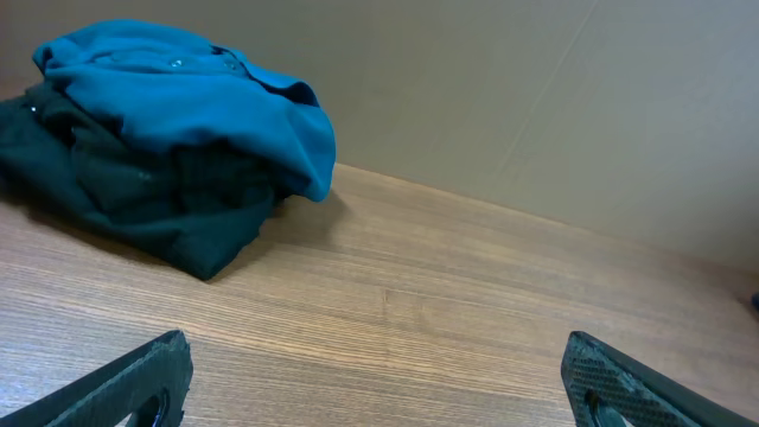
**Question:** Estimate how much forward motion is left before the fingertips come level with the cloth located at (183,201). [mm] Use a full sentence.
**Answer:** The gripper's remaining advance to be level with the cloth located at (183,201) is 224mm.

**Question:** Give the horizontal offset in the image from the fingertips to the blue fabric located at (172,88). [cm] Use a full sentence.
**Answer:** I need to move sideways to line up with the blue fabric located at (172,88), and the move is 17cm to the left.

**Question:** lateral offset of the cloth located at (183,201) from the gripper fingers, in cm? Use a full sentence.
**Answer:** To line the gripper up with the cloth located at (183,201), it needs to move 17cm to the left.

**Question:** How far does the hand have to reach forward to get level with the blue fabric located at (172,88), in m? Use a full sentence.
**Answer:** Ignoring sideways offset, the blue fabric located at (172,88) is ahead of the fingertips along the gripper's axis by 0.26m.

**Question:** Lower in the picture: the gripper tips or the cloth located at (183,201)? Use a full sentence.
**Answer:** The gripper tips are lower in the picture.

